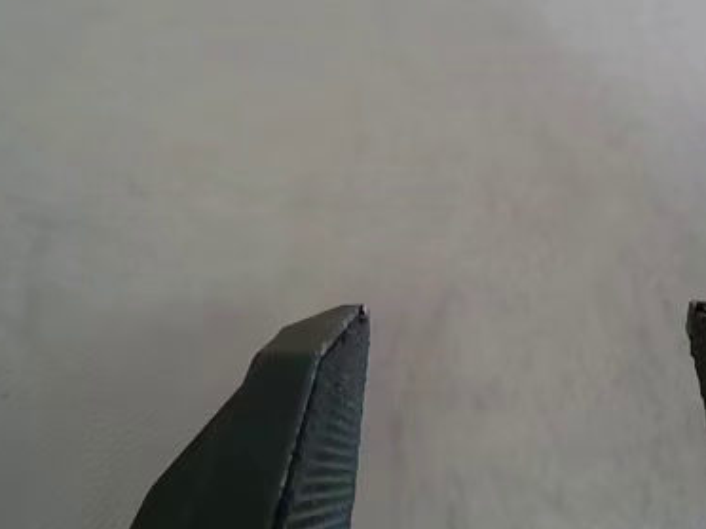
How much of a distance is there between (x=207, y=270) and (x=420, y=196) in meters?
0.05

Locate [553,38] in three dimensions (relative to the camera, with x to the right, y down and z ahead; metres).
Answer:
(0.058, -0.065, 0.210)

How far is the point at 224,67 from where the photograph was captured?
0.14 meters

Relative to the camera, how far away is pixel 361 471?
117mm

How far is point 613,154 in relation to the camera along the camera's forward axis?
201 mm

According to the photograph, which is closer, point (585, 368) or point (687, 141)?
point (585, 368)

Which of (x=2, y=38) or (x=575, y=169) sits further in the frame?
(x=575, y=169)

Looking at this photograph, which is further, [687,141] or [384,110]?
[687,141]

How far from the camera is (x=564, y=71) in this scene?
0.675 ft

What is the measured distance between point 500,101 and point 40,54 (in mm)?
104

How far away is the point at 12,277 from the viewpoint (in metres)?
0.11

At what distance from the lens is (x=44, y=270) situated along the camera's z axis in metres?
0.11

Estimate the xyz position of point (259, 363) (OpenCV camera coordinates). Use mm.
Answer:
(-11, 12, 91)

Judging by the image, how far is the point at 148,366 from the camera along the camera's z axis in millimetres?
109

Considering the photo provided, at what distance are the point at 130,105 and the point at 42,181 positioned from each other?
2.1 centimetres

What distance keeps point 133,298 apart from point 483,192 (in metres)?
0.08

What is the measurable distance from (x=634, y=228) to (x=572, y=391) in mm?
60

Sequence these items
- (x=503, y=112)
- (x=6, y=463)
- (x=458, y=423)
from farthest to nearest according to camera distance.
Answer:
(x=503, y=112) > (x=458, y=423) > (x=6, y=463)

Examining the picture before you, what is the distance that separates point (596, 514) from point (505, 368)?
0.107 ft

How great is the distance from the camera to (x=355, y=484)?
10.9 cm

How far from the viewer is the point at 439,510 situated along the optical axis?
0.396ft

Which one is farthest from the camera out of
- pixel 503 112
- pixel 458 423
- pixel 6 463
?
pixel 503 112

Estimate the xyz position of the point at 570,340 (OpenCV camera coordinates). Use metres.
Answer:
(0.047, 0.016, 0.158)
